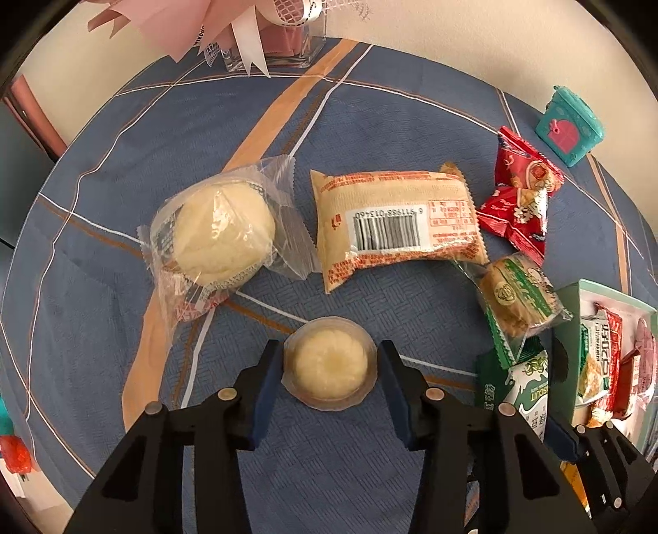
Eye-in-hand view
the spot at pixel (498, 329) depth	10.0 centimetres
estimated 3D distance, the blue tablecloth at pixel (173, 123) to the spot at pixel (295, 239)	20.1 centimetres
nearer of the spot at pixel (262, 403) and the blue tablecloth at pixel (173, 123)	the spot at pixel (262, 403)
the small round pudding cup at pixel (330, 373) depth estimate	8.5 centimetres
